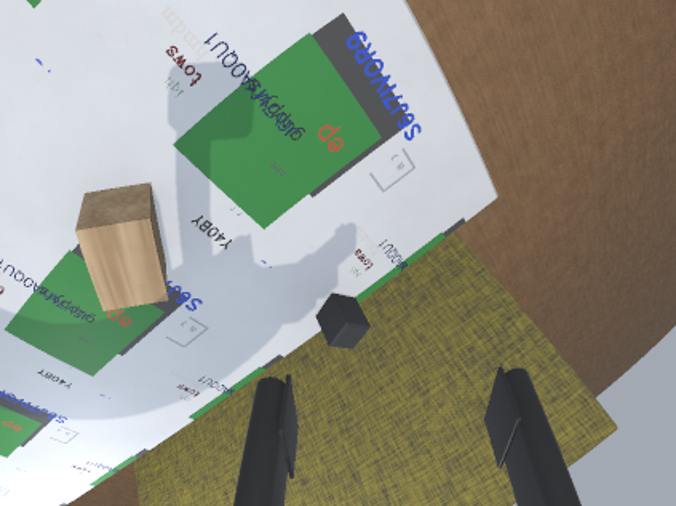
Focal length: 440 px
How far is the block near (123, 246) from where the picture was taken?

17.1 centimeters

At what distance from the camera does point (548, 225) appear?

152.7 centimeters

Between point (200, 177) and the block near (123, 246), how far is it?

5.0 centimeters

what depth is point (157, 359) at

26.3 centimeters

